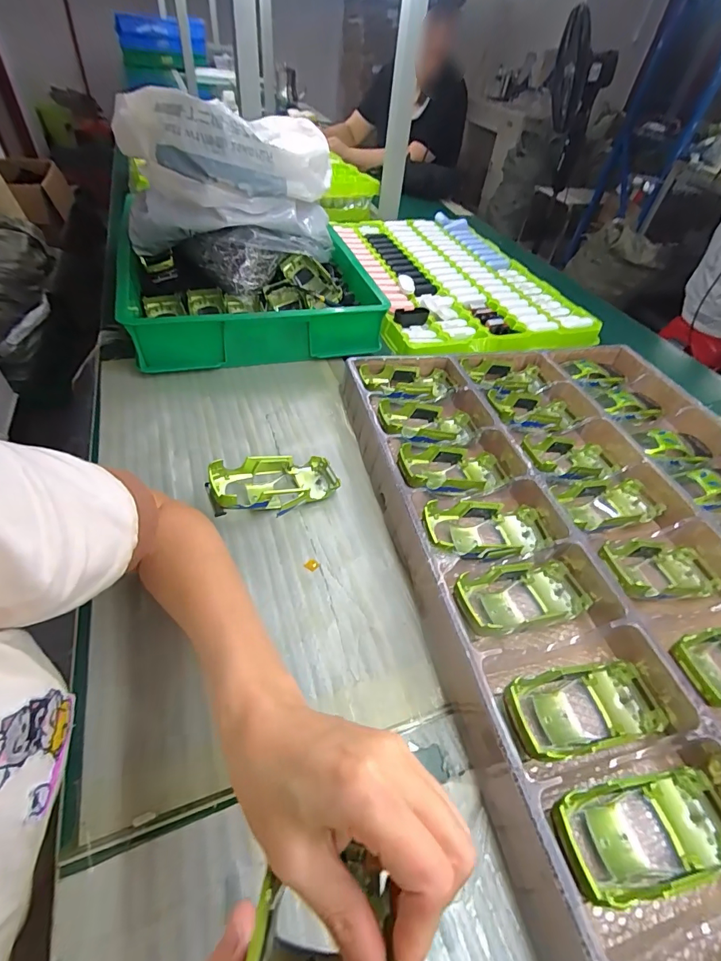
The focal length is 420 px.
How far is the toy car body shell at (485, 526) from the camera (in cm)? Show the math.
Opposite edges: (424, 526), (550, 538)
Real span ≈ 12.5 cm
Apparent span = √((550 - 424)² + (538 - 526)²) = 127 px
Distance from the camera = focal length · real span / apparent span = 420 · 12.5 / 127 = 41.3 cm
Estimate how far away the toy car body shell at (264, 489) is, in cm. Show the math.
Opposite edges: (205, 487), (340, 482)
Real span ≈ 13.9 cm
Apparent span = √((340 - 205)² + (487 - 482)²) = 135 px
Distance from the camera = focal length · real span / apparent span = 420 · 13.9 / 135 = 43.2 cm
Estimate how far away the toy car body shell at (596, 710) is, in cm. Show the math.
Opposite edges: (511, 726), (649, 692)
Real span ≈ 10.6 cm
Apparent span = √((649 - 511)² + (726 - 692)²) = 142 px
Distance from the camera = focal length · real span / apparent span = 420 · 10.6 / 142 = 31.4 cm
